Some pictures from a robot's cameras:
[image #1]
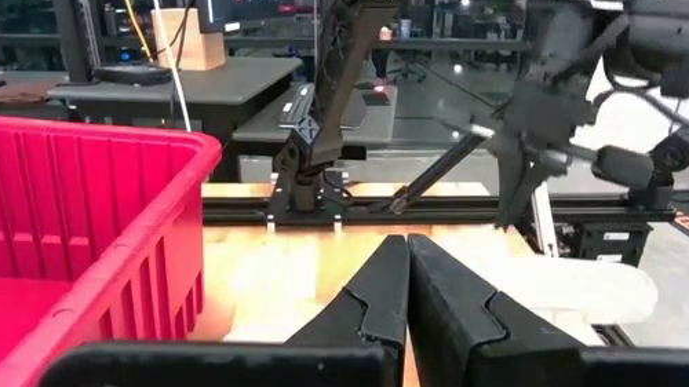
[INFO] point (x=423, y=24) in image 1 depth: 379.6 centimetres
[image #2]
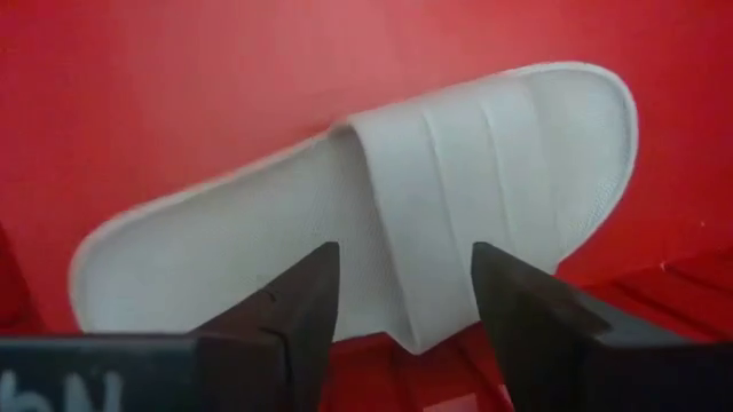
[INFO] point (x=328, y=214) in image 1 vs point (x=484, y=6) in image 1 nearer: point (x=328, y=214) in image 1
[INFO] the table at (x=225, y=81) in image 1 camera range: 121.3 centimetres
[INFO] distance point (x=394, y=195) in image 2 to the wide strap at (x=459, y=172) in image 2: 2.8 centimetres
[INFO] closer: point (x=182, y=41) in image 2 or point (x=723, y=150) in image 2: point (x=182, y=41) in image 2
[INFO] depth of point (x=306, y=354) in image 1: 3.5 centimetres
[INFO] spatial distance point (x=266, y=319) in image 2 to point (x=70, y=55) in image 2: 16.8 centimetres
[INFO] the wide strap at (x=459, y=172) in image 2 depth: 14.4 centimetres
